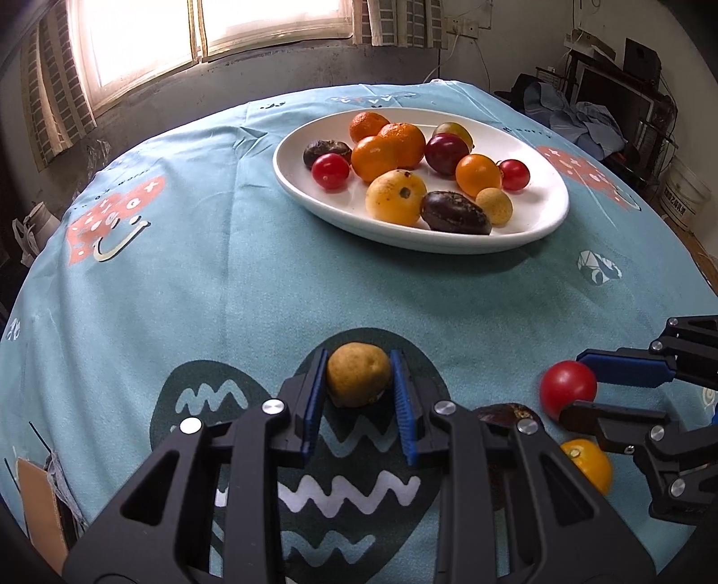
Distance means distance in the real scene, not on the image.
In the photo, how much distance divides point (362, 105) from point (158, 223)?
1.043 feet

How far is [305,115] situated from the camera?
328 mm

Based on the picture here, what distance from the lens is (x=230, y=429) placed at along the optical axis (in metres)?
0.071

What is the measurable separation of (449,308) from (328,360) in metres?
0.071

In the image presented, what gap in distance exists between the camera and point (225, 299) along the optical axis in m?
0.149

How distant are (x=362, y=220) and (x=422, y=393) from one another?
8.8cm

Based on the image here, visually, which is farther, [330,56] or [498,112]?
[330,56]

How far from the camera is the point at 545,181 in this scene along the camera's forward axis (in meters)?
0.197

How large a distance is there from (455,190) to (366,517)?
22.9 centimetres

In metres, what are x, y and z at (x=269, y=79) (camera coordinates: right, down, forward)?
(-0.321, -0.734, 0.748)

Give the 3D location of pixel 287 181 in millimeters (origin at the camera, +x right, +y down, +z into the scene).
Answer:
(-46, -67, 167)

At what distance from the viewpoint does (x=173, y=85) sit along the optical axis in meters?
0.612

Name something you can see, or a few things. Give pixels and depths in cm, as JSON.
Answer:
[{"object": "table", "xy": [189, 288], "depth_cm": 15.4}, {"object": "small tan fruit", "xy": [358, 374], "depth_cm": 10.4}]

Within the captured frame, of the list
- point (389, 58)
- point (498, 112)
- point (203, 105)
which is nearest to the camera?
point (498, 112)

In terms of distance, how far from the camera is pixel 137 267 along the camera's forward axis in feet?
0.533

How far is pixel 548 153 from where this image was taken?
0.868 ft

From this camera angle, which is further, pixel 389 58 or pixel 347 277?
pixel 389 58

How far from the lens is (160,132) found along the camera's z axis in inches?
28.19
